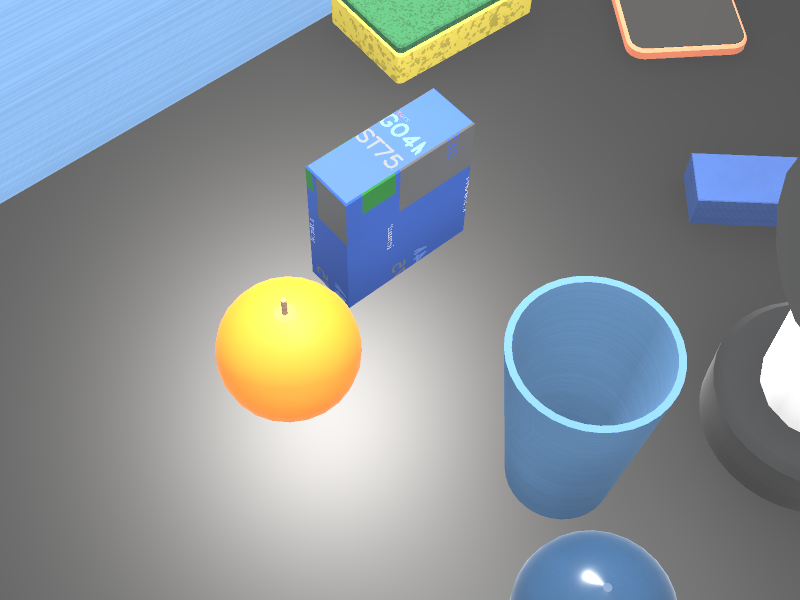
what depth is the cup seen at (584, 378) at
roughly 50.9 centimeters
What depth would a depth sensor at the camera report for the box seen at (389, 196)?
roughly 52.7 centimeters
Depth estimate for the surface at (560, 487), please.
roughly 48.1 centimeters
How far off is the surface at (368, 195) from whoever took this picture?
roughly 51.4 centimeters
I'm trying to figure out if the surface at (436, 57) or the surface at (299, 311) is closer to the camera. Which?
the surface at (299, 311)
So how far away from us is the surface at (378, 105) in this picture?
roughly 65.2 centimeters
depth of the surface at (214, 305)
roughly 57.6 centimeters
how about the surface at (759, 206), is it farther than 26 centimeters from the camera
(yes/no)
yes
